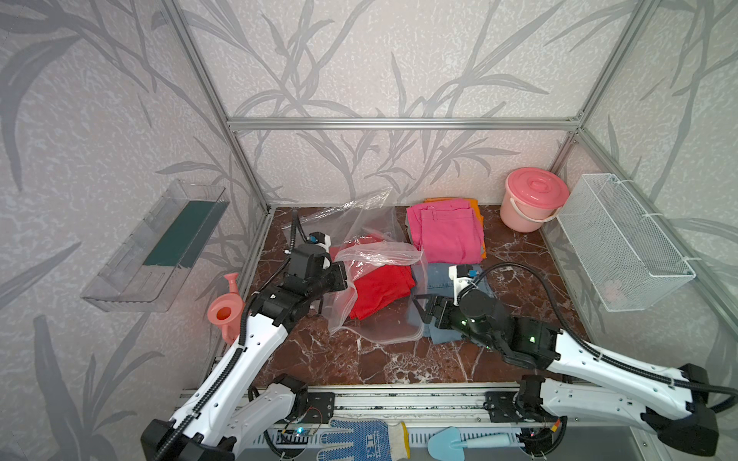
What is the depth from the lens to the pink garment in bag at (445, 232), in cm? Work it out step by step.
Physical span ≈ 27.2 cm
Opposite edges: (409, 236), (481, 227)
Span in the image = sqrt((481 - 409)^2 + (236 - 227)^2) = 73 px
Focal length ≈ 280 px
Depth = focal length * physical span / span in the image = 280 * 27.2 / 73 = 104.3 cm
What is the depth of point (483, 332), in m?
0.517
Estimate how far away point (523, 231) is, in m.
1.127
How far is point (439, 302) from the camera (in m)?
0.614
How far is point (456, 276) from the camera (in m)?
0.634
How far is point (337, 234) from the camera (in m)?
1.073
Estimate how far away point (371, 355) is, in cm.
84.1
